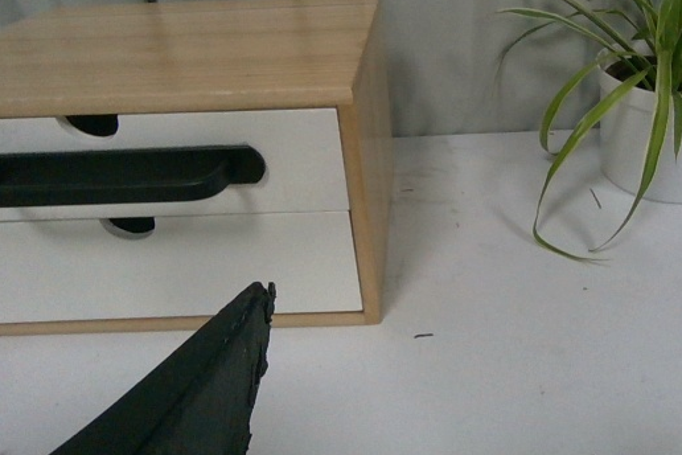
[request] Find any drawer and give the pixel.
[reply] (303, 180)
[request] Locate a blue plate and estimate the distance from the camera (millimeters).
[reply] No blue plate visible
